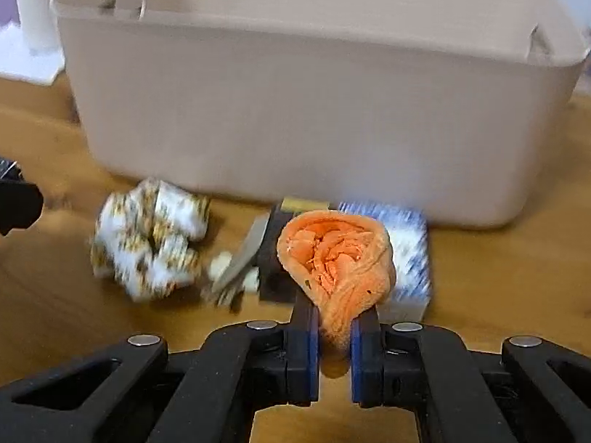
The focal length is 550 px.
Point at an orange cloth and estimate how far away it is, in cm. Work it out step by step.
Position in the image: (336, 253)
Edge pixels: (305, 292), (390, 243)
Size in the image = sqrt((390 - 305)**2 + (292 - 243)**2) = 98 px
Real size ~ 2.6 cm
Distance from the camera = focal length * real size / size in the image = 550 * 2.6 / 98 = 14.6 cm
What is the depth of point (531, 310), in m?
0.272
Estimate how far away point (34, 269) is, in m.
0.268
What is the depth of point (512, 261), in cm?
30.0
